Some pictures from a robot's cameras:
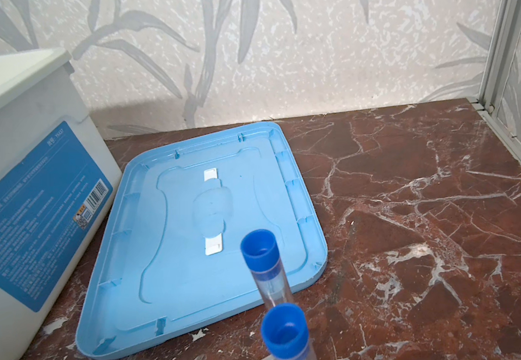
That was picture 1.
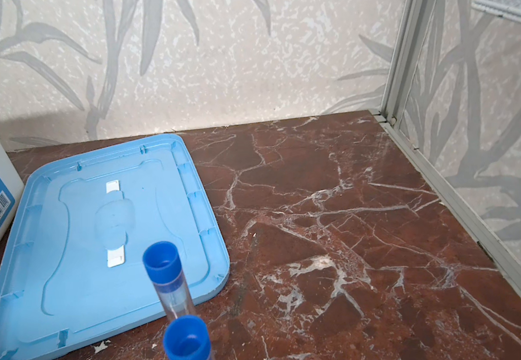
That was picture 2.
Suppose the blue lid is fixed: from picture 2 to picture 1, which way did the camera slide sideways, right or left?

Left

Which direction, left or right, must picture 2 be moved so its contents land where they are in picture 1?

Right

